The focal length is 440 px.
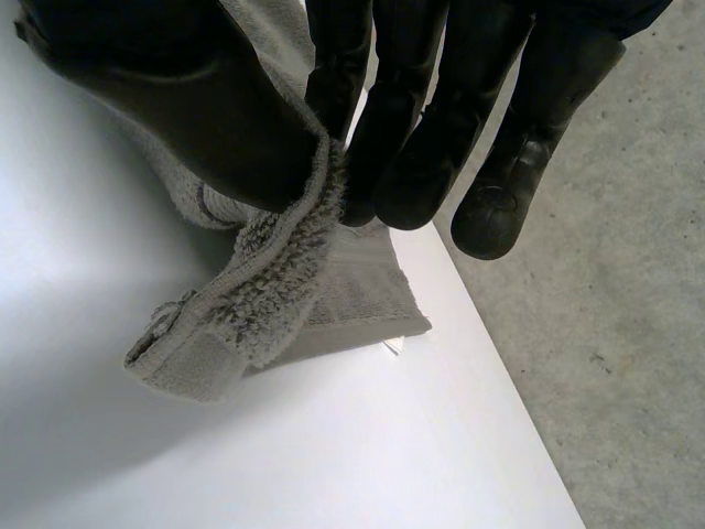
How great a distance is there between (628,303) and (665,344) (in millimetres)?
57

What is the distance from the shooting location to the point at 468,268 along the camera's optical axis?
60.0 cm

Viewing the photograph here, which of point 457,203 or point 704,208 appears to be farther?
point 457,203

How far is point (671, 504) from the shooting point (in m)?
0.486

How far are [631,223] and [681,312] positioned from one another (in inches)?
4.33

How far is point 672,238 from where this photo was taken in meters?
0.472

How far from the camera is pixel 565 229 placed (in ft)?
1.741

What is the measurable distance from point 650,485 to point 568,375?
144 mm

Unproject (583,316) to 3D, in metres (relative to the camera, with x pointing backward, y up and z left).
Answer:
(-0.525, -0.068, -0.286)

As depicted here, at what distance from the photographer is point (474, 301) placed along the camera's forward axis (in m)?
0.597

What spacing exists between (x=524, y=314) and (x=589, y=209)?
5.95 inches

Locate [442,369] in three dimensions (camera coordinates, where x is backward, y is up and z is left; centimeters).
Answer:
(-46.0, -11.5, -9.9)

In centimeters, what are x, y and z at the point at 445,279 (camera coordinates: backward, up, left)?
(-56.5, -2.4, -12.6)

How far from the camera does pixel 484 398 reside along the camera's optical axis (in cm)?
49.7

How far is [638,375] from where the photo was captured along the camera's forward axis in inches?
19.57

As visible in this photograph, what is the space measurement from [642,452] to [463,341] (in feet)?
0.787

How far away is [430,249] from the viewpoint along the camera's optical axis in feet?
1.875

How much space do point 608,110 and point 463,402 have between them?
37.3 centimetres

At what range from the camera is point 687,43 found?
45.5 centimetres
